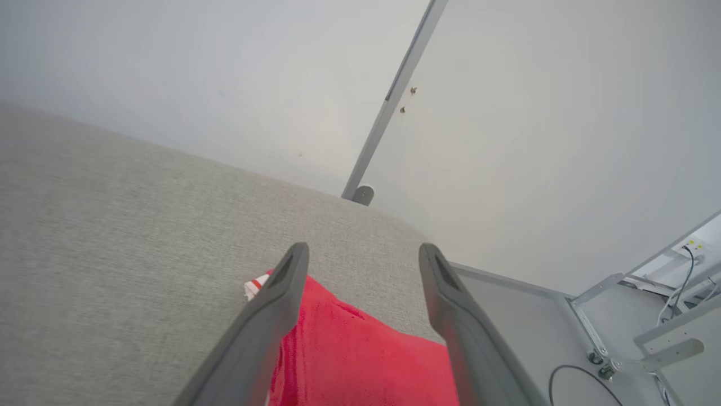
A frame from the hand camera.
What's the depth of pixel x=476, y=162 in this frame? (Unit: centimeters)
~64.8 centimeters

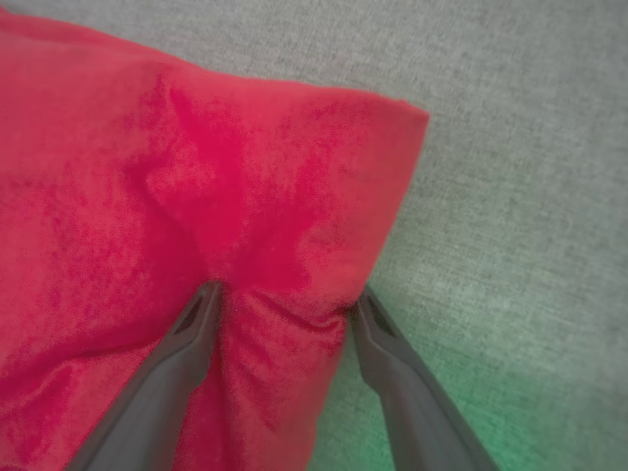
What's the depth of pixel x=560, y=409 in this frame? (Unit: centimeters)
~8.7 centimeters

